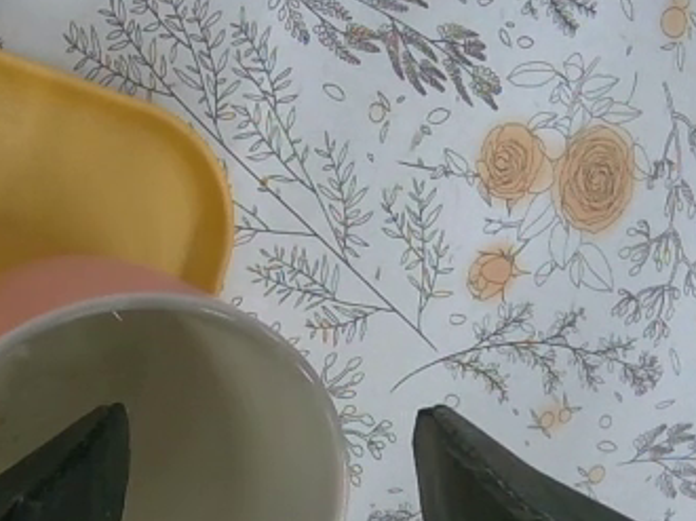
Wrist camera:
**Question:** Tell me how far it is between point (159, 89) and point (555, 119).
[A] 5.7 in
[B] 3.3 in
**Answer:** A

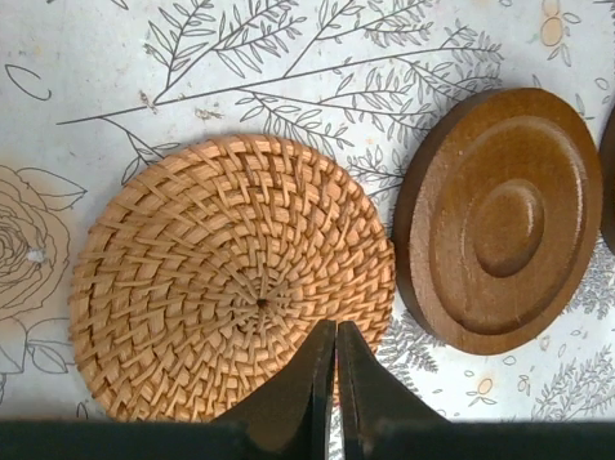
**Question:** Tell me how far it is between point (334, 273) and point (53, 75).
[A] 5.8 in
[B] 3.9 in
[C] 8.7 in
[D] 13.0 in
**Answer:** B

